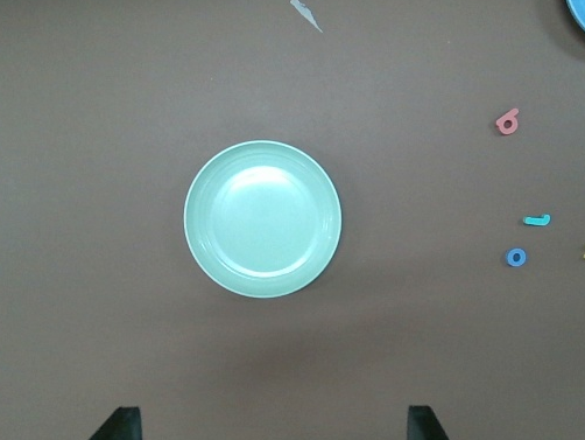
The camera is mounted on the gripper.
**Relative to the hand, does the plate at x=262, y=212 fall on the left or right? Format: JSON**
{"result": "left"}

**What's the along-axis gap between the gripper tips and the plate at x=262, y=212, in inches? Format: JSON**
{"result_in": 16.9}

